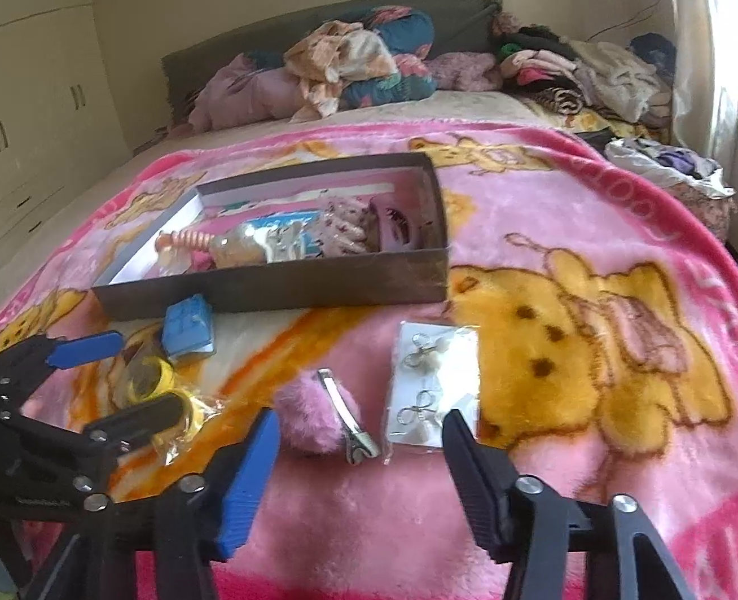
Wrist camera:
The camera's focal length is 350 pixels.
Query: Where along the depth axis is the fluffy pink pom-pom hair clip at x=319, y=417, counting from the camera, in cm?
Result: Maybe 13.9 centimetres.
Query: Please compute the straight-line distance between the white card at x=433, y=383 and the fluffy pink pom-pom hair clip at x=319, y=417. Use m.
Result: I'd say 0.054 metres.
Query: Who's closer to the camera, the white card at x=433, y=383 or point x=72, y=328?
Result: The white card at x=433, y=383, it seems.
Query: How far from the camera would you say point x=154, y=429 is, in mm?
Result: It's about 126 millimetres away.
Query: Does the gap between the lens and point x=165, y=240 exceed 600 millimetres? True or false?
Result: False.
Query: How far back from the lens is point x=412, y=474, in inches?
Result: 5.4 inches, roughly.
